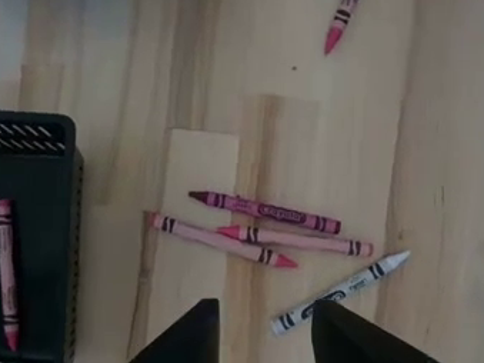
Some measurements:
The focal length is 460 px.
Which side of the magenta crayon at pixel <234, 203> is the midpoint between the magenta crayon at pixel <234, 203> and the red crayon at pixel <3, 203>, right or left?
Left
If the robot finishes with the magenta crayon at pixel <234, 203> and moves on to the red crayon at pixel <3, 203>, is its sideways motion in the image to the left or right?
Left
